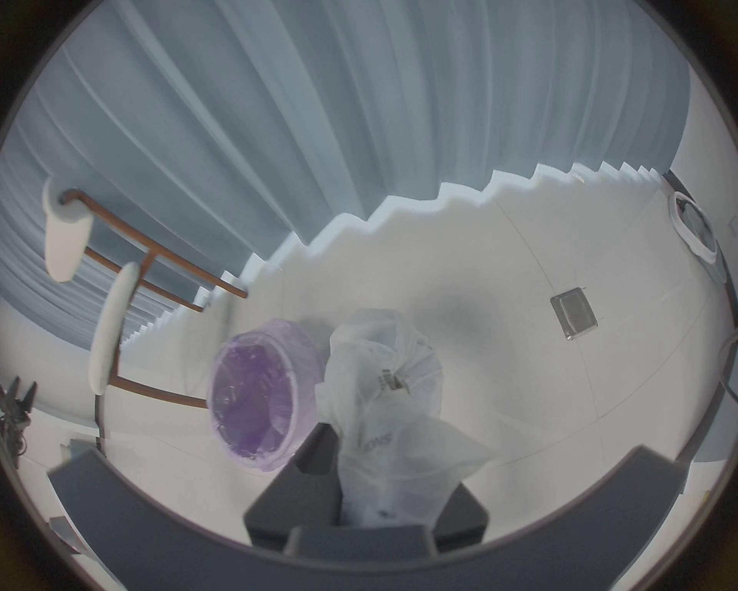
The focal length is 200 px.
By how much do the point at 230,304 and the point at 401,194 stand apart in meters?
0.788

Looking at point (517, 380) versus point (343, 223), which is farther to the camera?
point (343, 223)

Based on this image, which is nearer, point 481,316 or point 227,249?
point 481,316

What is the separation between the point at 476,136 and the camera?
0.389 metres

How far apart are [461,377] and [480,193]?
57.3 cm

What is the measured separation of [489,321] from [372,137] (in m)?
0.566

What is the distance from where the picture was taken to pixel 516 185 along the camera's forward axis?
534 millimetres

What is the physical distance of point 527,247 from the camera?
464mm

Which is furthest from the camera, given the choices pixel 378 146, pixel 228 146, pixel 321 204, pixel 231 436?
pixel 321 204

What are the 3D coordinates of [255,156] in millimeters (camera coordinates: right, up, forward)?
(-271, 334, 380)

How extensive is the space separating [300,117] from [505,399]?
2.622 feet

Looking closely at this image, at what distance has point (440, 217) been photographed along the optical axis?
1.903 ft

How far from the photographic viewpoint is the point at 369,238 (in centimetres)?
62.9

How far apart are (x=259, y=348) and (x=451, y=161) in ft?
2.270

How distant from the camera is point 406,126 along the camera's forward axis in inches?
15.50

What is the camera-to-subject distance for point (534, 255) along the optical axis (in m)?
0.451

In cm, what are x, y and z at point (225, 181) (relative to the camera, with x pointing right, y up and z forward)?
(-41.0, 32.6, 44.7)

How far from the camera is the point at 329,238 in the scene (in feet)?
2.244

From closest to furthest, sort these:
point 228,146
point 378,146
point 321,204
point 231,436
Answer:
point 231,436, point 228,146, point 378,146, point 321,204

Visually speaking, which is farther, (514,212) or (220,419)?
(514,212)

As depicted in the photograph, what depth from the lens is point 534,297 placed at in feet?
1.360

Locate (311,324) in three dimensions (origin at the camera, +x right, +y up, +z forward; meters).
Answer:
(-0.164, -0.085, 0.566)

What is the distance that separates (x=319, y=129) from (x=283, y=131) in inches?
4.01
